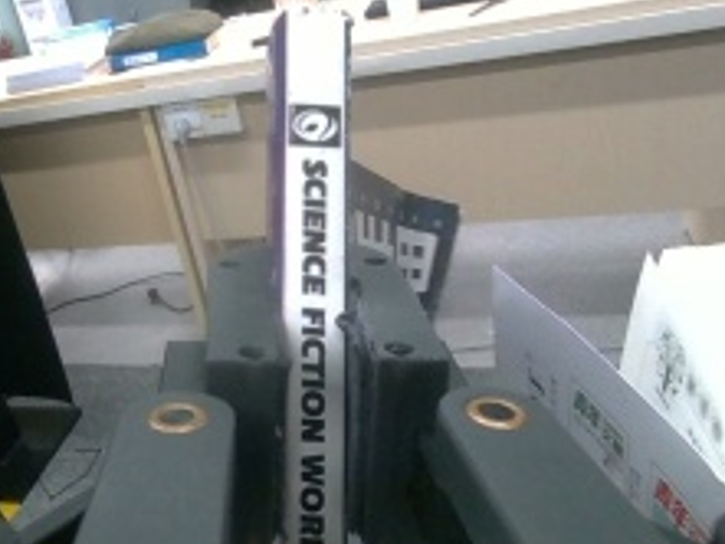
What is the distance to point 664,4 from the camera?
1.294 metres

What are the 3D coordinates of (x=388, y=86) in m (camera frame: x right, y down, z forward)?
(0.046, -0.364, 1.424)

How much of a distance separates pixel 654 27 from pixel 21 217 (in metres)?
1.453

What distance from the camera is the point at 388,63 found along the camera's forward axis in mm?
1381

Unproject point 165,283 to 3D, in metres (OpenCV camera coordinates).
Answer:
(-0.624, 0.037, 2.198)

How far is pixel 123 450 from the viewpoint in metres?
0.063

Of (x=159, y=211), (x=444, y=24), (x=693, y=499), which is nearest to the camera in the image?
(x=693, y=499)

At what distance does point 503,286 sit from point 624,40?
4.097 feet

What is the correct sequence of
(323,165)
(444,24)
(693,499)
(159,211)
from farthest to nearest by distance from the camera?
(159,211) > (444,24) > (693,499) > (323,165)

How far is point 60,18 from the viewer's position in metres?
4.557

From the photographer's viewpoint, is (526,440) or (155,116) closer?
(526,440)

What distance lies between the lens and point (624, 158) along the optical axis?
4.753 ft

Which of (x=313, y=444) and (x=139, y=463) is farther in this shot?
(x=313, y=444)

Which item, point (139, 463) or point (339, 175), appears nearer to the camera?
point (139, 463)

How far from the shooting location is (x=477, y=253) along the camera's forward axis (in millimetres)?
2139

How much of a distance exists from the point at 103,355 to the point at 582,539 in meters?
1.977

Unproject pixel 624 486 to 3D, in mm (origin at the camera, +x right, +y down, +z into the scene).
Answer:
(62, 52, 187)

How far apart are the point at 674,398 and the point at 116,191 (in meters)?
1.599

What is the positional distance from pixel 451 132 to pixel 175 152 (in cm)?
59.7

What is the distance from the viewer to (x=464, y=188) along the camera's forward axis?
1.517 meters

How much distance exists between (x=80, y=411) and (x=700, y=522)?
66.88 inches

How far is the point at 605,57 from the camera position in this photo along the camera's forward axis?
4.423 ft

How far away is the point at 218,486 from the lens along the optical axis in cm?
5.9
